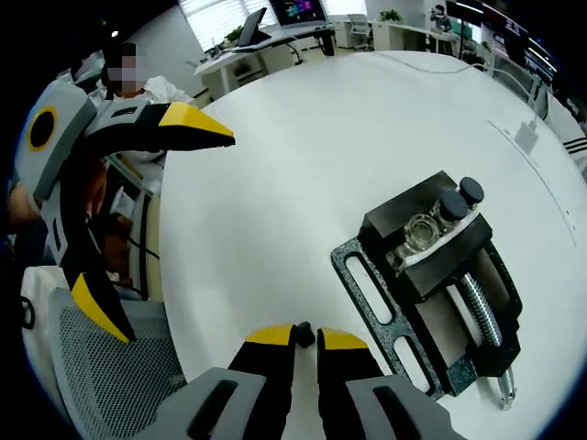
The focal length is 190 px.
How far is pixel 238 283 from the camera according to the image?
0.524 feet

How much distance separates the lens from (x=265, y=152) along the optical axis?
0.744ft

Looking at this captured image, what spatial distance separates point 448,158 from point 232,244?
0.842ft

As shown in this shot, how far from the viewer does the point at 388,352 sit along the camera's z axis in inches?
4.25

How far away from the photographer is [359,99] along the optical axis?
0.809 ft

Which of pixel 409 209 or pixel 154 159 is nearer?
pixel 409 209

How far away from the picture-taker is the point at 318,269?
0.151 m

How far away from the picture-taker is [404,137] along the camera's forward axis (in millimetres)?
193

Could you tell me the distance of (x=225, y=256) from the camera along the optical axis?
175 mm

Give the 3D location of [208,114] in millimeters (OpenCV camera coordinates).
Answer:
(-217, -273, 352)

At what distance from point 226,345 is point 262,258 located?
0.084m

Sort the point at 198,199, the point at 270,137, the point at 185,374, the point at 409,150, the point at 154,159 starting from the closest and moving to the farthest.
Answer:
the point at 185,374 < the point at 409,150 < the point at 198,199 < the point at 270,137 < the point at 154,159

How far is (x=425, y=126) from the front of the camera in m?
0.197

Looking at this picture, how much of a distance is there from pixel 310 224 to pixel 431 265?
105 mm

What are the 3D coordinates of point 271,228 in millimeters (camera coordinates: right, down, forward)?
(-29, -3, 176)

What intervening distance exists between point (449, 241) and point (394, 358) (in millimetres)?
87

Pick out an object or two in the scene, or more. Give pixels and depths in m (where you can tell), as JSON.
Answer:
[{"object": "vise", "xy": [459, 303]}, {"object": "small black rubber stopper", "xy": [303, 333], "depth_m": 0.123}]

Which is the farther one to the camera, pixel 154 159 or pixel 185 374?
pixel 154 159
